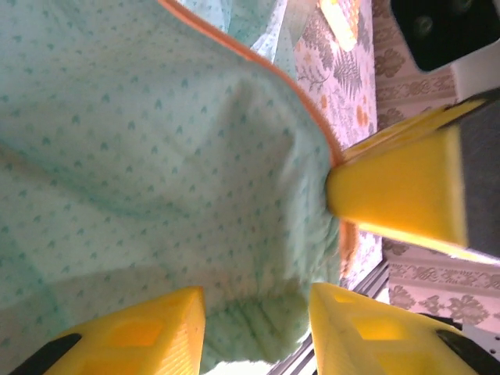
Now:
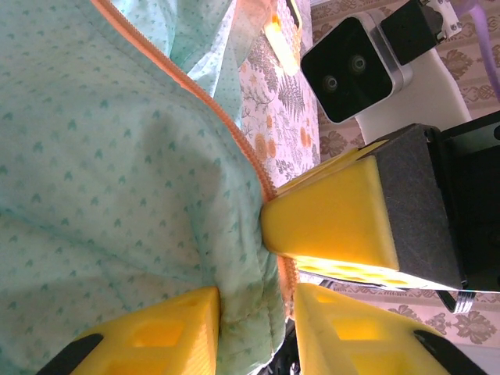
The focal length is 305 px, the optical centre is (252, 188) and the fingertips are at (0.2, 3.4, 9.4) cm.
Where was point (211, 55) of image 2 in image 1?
[266, 36]
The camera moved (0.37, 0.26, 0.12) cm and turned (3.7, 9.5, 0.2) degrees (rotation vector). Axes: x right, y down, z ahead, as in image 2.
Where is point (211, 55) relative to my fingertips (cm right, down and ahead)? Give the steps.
Match in image 1: (266, 36)
Lens distortion: small
Corrected for the turn = (266, 36) rotated by (-3.7, -9.5, -0.2) degrees = (215, 59)
Shift in x = 215 − 211 = 4 px, too small to triangulate
Depth ≈ 23.2 cm
Right of the camera = (x − centre x) × depth ÷ focal length = (211 − 252) × 23.2 ÷ 305 = -3.1 cm
Down from the camera = (y − centre y) × depth ÷ focal length = (55 − 188) × 23.2 ÷ 305 = -10.1 cm
From the fingertips = (right, down, depth) − fingertips = (-3.1, -10.1, 23.2) − (0.2, 3.4, 9.4) = (-3.3, -13.5, 13.8) cm
Is that point where the fingertips would close? no
